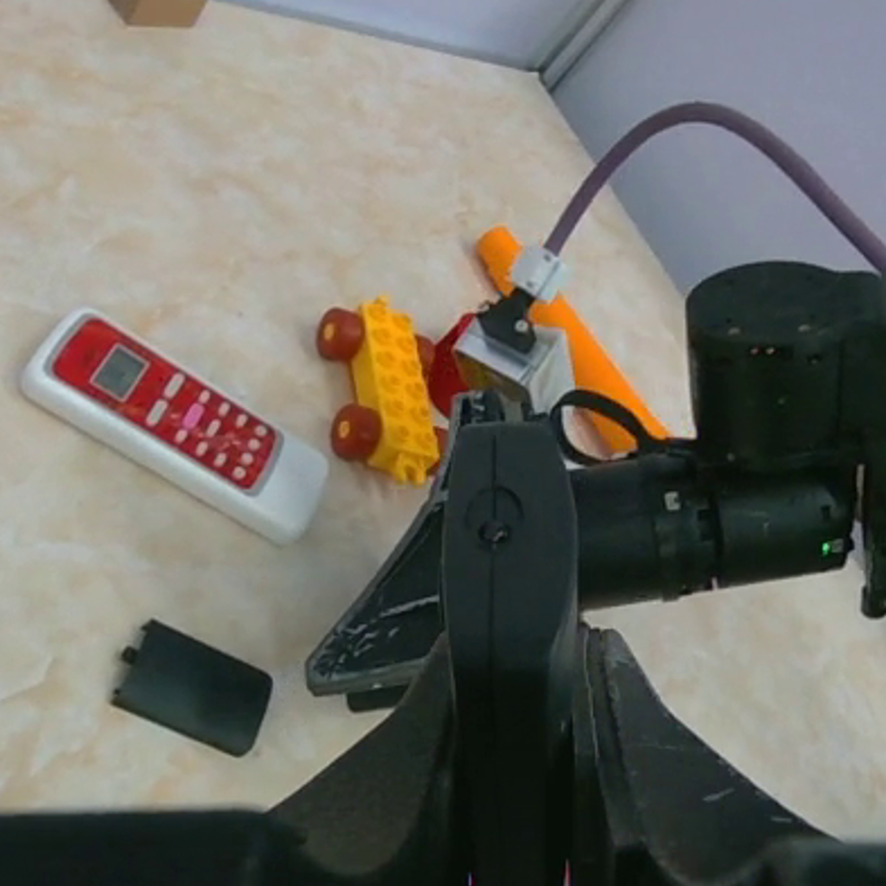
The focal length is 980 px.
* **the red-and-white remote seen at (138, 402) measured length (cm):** 13
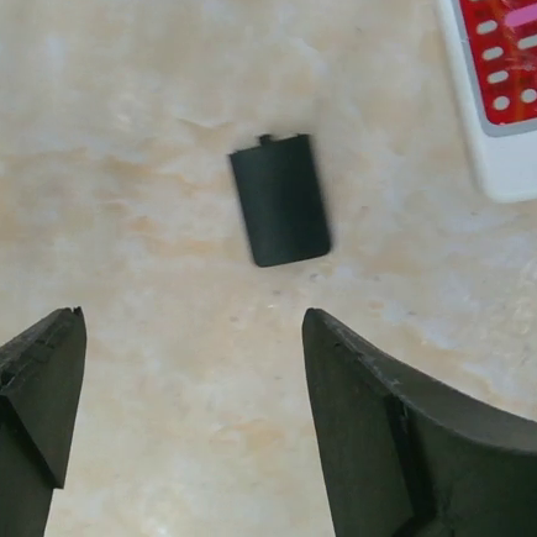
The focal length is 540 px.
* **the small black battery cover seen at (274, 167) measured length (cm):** 6
